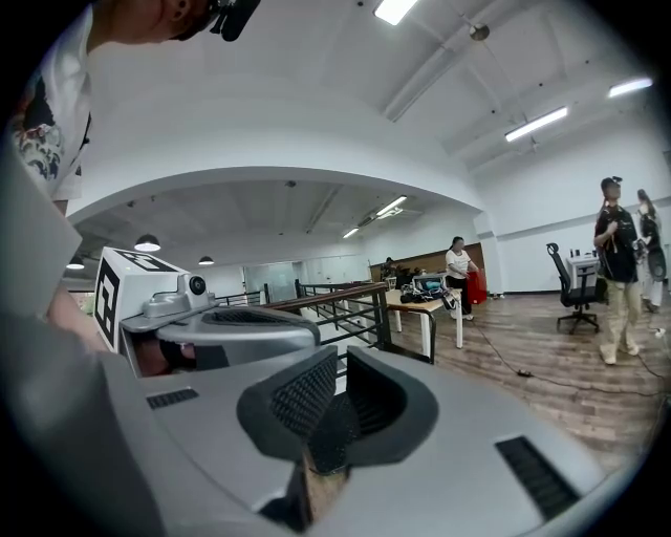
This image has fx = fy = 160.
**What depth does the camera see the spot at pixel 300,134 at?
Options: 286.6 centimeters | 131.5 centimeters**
131.5 centimeters

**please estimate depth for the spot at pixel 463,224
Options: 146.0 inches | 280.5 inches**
146.0 inches

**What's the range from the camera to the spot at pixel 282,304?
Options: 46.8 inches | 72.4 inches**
46.8 inches

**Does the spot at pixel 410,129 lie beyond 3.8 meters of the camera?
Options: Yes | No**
No

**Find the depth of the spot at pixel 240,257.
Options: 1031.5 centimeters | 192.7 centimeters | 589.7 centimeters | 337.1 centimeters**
589.7 centimeters

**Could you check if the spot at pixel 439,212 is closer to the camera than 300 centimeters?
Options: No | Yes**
No

